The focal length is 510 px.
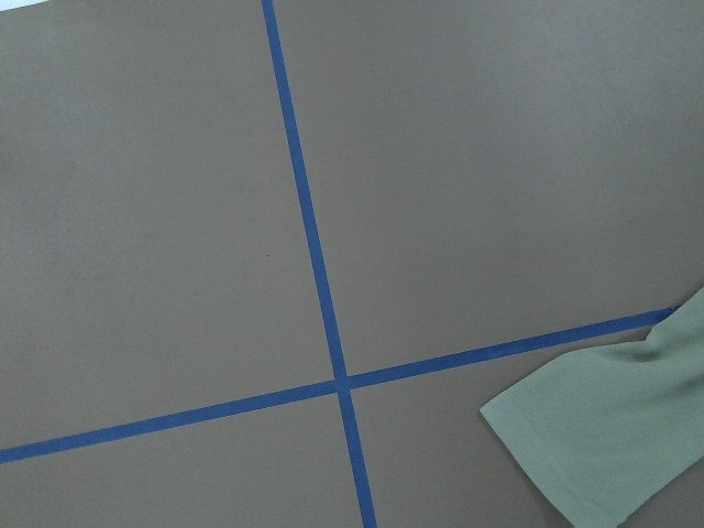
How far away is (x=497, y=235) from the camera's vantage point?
0.416 meters

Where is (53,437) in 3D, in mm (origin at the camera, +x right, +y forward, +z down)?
(-229, 390, 130)

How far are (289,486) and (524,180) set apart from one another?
30.5cm

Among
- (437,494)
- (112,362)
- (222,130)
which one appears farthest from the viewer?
(222,130)

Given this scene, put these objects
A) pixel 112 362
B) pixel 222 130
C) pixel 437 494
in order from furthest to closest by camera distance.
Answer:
pixel 222 130, pixel 112 362, pixel 437 494

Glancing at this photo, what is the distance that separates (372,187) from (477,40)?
16.8 cm

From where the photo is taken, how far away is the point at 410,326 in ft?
1.320

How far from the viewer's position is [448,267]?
412 millimetres

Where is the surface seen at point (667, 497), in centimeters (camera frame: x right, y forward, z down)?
(23.0, 37.1, 16.9)

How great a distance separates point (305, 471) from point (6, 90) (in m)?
0.420

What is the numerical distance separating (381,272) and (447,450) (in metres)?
0.144

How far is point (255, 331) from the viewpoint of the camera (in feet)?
1.326

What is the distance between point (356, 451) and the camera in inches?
15.10

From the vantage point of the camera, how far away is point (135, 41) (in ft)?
1.517

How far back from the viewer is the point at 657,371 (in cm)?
38.4

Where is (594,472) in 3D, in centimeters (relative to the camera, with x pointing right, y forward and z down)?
(17.7, 37.3, 15.0)

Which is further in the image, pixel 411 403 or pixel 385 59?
pixel 385 59

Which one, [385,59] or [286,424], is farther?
[385,59]

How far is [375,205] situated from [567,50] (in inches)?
8.75

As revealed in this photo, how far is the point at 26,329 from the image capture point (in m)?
0.408

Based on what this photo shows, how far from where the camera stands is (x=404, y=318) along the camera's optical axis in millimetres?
404

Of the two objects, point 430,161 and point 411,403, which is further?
point 430,161

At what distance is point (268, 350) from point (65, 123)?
0.270 meters
